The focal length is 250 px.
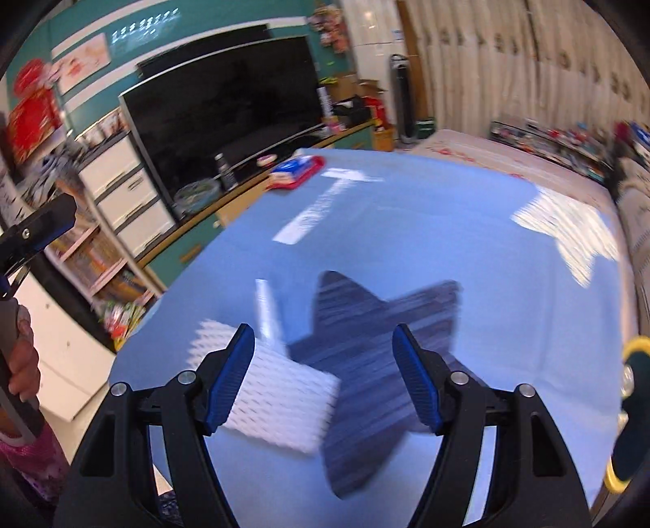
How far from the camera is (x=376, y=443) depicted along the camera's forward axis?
0.499 ft

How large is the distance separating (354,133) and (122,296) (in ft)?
6.880

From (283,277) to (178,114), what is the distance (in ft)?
5.015

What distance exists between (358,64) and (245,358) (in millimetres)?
2698

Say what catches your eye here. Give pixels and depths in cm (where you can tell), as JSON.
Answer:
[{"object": "yellow-rimmed dark bin", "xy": [632, 414]}, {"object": "dark striped star", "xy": [378, 325], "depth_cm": 22.5}]

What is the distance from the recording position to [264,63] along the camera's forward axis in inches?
52.28

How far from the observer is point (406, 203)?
341mm

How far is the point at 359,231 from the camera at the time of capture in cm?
32.0

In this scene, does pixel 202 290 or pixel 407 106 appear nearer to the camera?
pixel 202 290

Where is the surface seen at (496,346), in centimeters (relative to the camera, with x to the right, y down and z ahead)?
(15.5, 7.2, 17.7)

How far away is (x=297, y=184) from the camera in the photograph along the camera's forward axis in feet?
1.451

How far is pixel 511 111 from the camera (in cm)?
159.5

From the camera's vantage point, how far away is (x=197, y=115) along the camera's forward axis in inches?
48.61

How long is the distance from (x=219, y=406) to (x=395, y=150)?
2526 mm

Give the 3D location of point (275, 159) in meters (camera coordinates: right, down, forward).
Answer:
(-0.321, -0.716, 1.548)

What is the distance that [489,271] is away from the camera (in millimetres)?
231

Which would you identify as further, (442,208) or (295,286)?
(442,208)

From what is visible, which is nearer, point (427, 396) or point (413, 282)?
point (427, 396)
